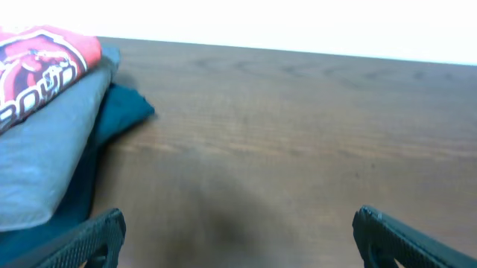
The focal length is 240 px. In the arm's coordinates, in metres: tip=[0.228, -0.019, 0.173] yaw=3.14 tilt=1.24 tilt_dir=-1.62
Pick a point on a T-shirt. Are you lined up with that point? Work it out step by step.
T-shirt: at (48, 54)
Spot straight below the gripper: below the picture
Offset right in the picture ~ -0.185 m
Offset up in the picture ~ 0.181 m
Picture right, in the arm's axes = (cos(yaw), sin(yaw)) = (cos(3.14), sin(3.14)) = (-1.000, 0.002)
Picture up, in the arm's axes = (-sin(yaw), cos(yaw)) = (-0.002, -1.000)
Move = offset right * picture right + offset up * picture up = -0.185 * (-1.000, 0.002) + 0.181 * (-0.002, -1.000) = (0.185, -0.181) m
New position = tip + move = (0.228, -0.019) + (0.185, -0.181) = (0.413, -0.200) m
Distance to move = sqrt(0.185**2 + (-0.181)**2) = 0.259 m
Lined up (within 0.02 m)? 0.259 >= 0.02, so no
